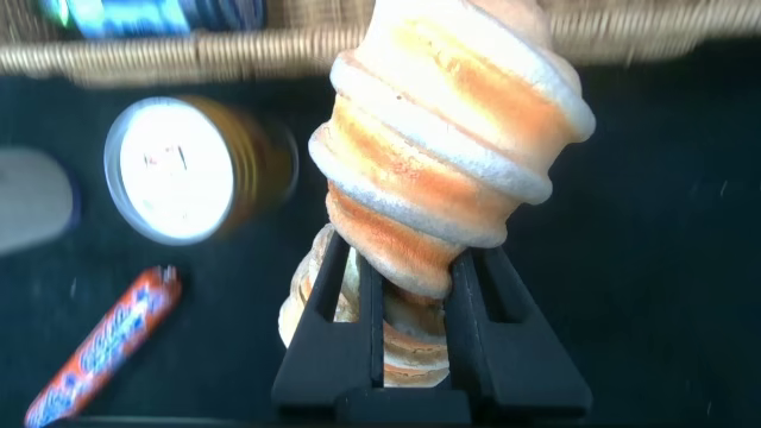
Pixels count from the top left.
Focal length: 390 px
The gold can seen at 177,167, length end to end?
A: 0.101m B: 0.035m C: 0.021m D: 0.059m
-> A
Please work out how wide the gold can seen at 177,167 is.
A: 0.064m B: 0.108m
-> A
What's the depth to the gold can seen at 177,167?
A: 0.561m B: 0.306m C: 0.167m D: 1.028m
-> C
